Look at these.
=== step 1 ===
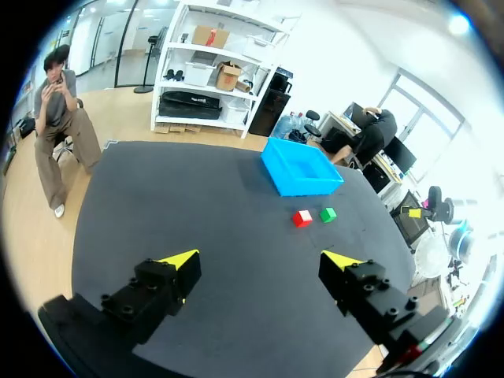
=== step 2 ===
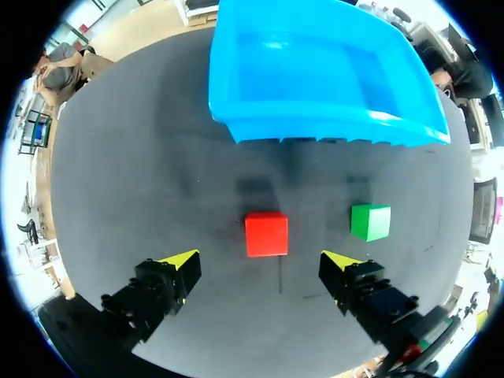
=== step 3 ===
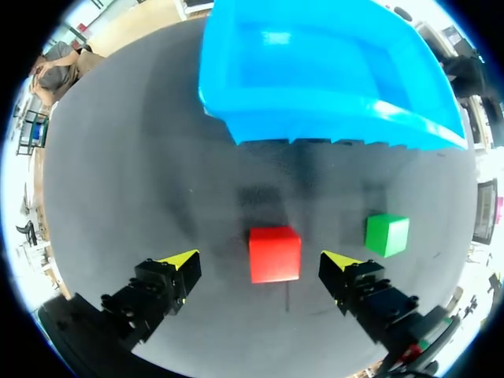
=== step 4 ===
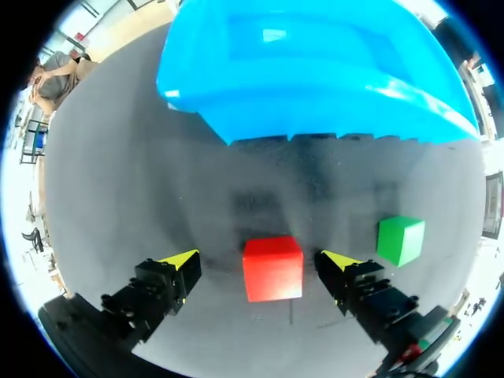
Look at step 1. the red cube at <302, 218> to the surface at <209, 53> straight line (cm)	174.5
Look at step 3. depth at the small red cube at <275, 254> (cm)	9.1
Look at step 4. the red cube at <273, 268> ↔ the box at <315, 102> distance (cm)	7.3
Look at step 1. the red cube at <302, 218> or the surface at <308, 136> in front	red cube at <302, 218>
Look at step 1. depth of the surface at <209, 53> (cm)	115.6
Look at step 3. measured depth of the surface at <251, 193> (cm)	11.7
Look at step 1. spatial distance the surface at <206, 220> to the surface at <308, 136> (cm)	242.6
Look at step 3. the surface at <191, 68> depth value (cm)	11.0
